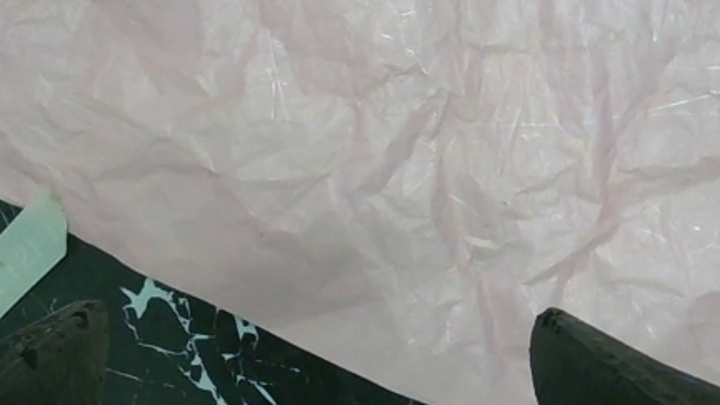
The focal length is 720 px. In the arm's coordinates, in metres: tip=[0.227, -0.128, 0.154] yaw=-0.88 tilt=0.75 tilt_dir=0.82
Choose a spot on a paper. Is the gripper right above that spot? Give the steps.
Paper: pixel (390, 82)
Going straight down, the gripper lands at: (360, 236)
Gap right in the image: about 0.011 m
Gap up in the image: about 0.059 m
Image right, in the arm's axes = (cos(yaw), sin(yaw)) = (cos(-0.88), sin(-0.88)) = (0.637, -0.771)
Image up, in the arm's axes = (-sin(yaw), cos(yaw)) = (0.771, 0.637)
Move = gap right * image right + gap up * image up = 0.011 * (0.637, -0.771) + 0.059 * (0.771, 0.637) = (0.052, 0.029) m
New position = tip + move = (0.227, -0.128) + (0.052, 0.029) = (0.279, -0.099) m
Distance to move = sqrt(0.052^2 + 0.029^2) = 0.060 m
Lined up (within 0.02 m)? 0.060 >= 0.02, so no
